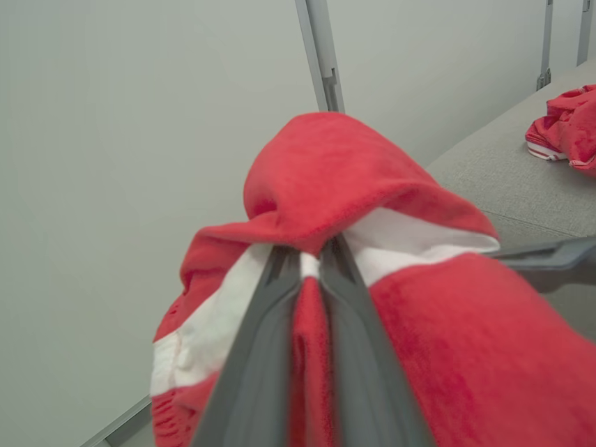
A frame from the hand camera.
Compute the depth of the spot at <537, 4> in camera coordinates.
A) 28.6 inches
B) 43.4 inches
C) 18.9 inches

B) 43.4 inches

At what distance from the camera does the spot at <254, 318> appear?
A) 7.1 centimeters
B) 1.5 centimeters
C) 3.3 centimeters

A) 7.1 centimeters

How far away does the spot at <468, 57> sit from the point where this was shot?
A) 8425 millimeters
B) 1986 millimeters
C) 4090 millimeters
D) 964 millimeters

D) 964 millimeters

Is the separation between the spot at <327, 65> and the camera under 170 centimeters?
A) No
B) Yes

B) Yes

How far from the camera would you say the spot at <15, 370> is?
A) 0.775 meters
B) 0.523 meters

B) 0.523 meters

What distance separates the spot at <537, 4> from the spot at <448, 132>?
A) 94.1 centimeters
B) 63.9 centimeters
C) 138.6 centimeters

B) 63.9 centimeters

